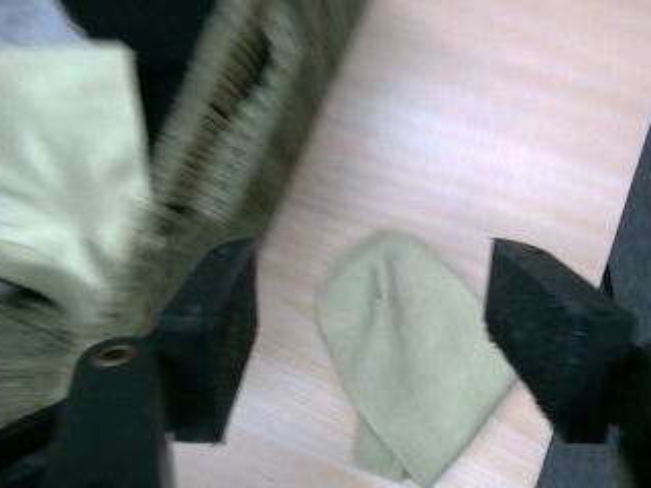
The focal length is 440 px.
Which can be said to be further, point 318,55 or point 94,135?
point 94,135

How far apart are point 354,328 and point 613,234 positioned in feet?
0.46

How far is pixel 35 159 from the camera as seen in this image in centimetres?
21.7

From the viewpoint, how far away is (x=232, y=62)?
0.420 ft

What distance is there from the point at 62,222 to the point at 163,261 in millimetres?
120

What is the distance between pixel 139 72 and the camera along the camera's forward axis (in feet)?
0.79

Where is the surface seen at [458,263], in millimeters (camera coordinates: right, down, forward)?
(69, 10, 225)

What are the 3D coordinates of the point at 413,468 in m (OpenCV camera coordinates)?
(0.044, 0.111, 0.217)

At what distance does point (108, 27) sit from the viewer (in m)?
0.25

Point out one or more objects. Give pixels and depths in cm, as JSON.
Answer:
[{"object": "pale green sock", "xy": [413, 356], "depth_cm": 22.2}]

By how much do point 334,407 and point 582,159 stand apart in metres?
0.18

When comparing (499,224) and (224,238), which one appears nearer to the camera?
(224,238)

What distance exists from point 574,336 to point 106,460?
2.62 inches

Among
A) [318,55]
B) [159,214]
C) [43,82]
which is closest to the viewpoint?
[159,214]

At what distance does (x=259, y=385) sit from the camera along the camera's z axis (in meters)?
0.23

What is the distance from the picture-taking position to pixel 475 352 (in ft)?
0.72

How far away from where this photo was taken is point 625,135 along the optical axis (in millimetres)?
223

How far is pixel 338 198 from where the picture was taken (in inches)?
9.30
